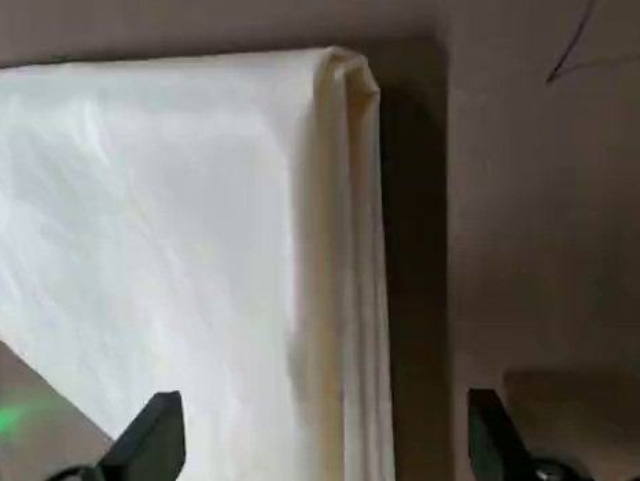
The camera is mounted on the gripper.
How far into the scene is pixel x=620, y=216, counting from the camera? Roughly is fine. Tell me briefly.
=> 4 inches or so.
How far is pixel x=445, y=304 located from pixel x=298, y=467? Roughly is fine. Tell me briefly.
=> It's about 3 inches.
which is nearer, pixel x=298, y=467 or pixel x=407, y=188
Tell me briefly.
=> Pixel x=407, y=188 is closest.
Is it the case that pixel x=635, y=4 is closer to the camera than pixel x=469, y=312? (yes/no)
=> Yes.
